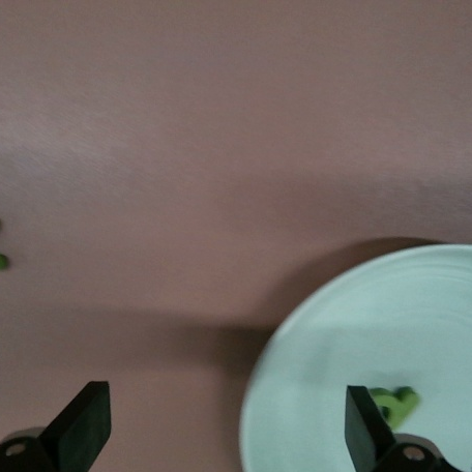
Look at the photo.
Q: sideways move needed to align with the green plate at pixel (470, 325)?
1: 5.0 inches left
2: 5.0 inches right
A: 2
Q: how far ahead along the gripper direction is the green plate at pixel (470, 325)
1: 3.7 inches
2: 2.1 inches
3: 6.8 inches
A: 2
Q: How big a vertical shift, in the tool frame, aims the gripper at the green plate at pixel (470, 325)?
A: 0.7 inches up
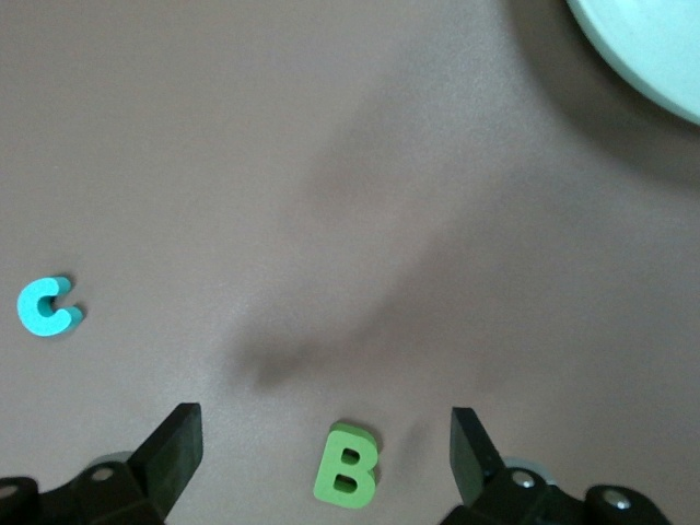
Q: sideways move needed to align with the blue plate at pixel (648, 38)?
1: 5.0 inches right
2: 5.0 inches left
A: 1
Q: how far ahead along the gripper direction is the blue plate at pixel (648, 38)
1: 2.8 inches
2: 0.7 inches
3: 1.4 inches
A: 2
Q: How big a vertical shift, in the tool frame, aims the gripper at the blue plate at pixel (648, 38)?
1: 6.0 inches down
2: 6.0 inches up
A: 2
